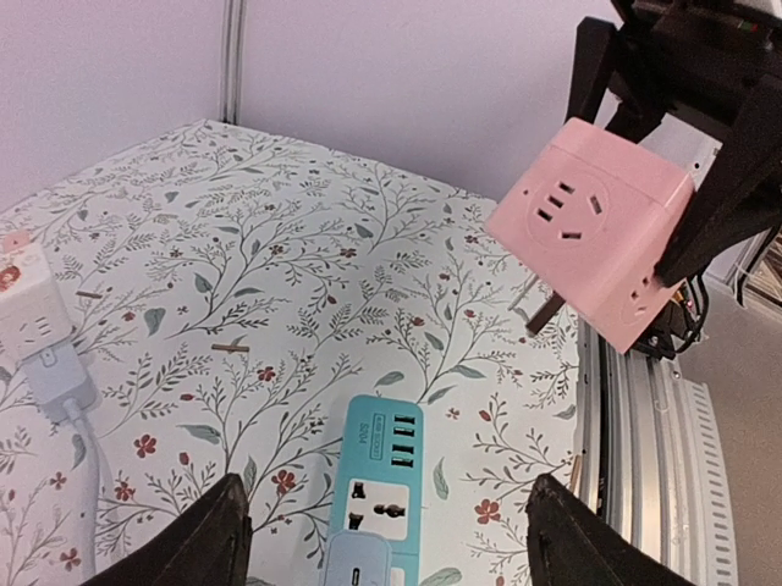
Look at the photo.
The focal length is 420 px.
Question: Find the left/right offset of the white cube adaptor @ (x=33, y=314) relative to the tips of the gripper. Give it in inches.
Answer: 9.5 inches left, more or less.

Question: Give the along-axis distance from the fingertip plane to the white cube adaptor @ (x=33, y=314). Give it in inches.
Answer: Around 4.8 inches to go.

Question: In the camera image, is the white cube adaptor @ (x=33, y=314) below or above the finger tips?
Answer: In the camera image, the white cube adaptor @ (x=33, y=314) is above the finger tips.

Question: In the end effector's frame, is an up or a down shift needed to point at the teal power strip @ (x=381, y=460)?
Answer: Shift down.

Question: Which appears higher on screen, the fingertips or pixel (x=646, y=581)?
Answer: The fingertips are higher in the 2D image.

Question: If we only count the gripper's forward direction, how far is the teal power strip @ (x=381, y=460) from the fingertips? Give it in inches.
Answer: That'd be 4.0 inches.

